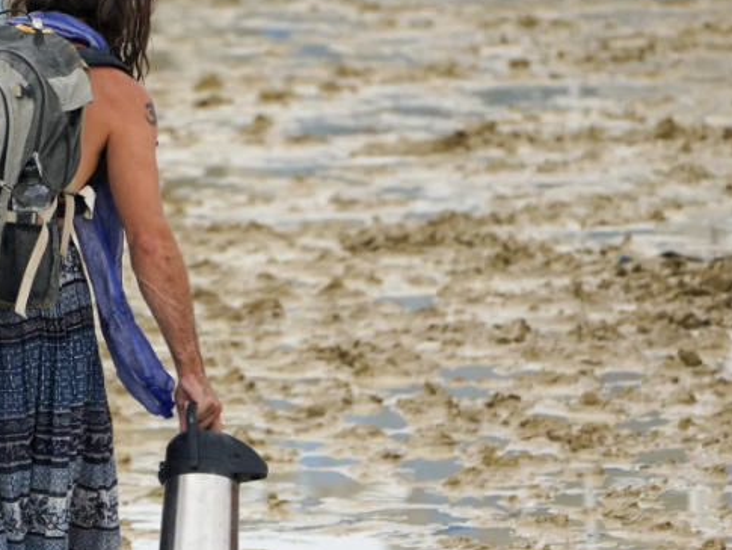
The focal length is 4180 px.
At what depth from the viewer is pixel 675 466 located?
1094 cm

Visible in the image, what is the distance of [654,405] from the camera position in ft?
39.2

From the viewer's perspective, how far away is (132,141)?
283 inches

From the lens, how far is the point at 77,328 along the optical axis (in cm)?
731

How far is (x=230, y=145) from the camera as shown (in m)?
18.7

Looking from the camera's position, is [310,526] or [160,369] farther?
[310,526]

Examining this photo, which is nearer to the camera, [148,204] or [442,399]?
[148,204]

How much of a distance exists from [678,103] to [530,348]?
21.4ft

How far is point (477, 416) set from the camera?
1194cm

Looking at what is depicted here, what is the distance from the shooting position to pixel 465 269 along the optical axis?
14870mm

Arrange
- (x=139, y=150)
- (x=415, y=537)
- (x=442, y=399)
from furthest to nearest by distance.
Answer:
(x=442, y=399) > (x=415, y=537) > (x=139, y=150)

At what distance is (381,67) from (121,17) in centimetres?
1420

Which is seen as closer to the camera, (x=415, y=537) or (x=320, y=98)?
(x=415, y=537)

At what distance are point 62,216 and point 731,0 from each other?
668 inches

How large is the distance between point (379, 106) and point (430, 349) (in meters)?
6.85

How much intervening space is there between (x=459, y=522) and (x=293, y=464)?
103 cm

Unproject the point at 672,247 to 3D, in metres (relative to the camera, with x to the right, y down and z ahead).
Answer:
(1.11, -0.10, 15.14)

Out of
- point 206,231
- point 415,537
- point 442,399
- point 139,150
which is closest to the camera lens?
point 139,150

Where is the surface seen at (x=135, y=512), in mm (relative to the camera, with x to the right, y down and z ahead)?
(-583, 600, 10535)

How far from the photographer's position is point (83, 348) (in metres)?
7.32

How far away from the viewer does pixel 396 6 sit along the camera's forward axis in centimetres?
2448

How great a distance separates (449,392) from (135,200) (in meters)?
5.25

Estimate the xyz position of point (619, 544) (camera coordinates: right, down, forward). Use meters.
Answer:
(0.60, 0.64, 9.86)
